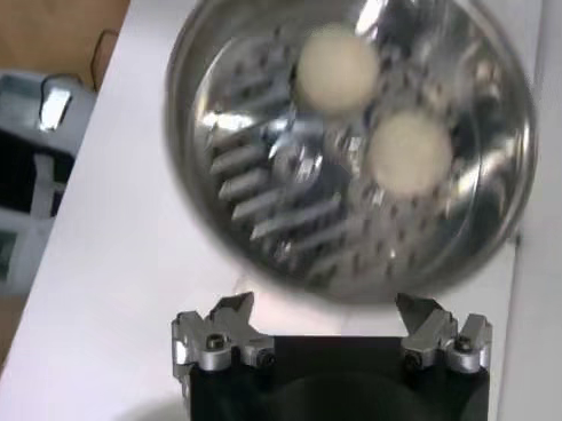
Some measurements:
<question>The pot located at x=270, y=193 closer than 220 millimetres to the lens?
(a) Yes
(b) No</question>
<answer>b</answer>
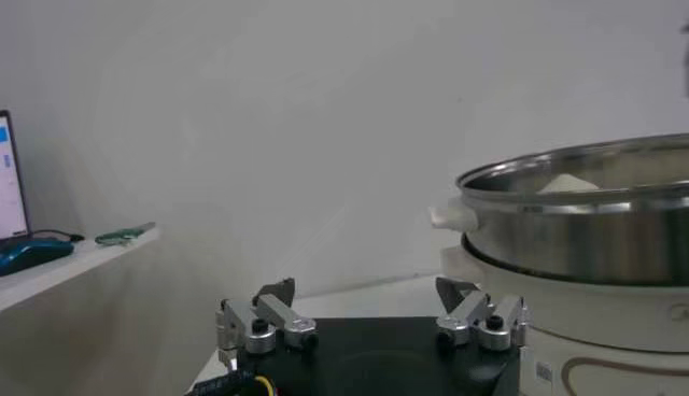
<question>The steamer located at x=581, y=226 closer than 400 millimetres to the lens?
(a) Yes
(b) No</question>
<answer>a</answer>
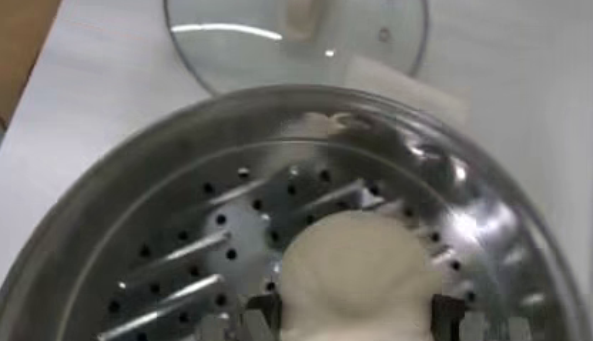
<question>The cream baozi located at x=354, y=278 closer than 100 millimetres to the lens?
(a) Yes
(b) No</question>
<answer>b</answer>
